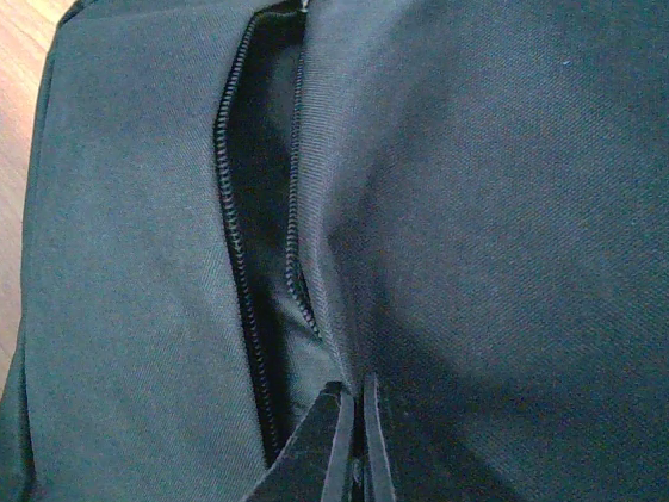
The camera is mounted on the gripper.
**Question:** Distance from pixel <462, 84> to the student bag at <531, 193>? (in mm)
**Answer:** 38 mm

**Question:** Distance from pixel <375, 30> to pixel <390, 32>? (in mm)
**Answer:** 6 mm

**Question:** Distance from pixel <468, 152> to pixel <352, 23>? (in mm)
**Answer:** 58 mm

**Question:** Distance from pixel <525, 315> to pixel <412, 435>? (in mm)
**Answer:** 65 mm

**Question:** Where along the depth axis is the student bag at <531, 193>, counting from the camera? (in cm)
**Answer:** 12.4 cm

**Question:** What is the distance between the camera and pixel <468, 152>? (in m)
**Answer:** 0.131 m

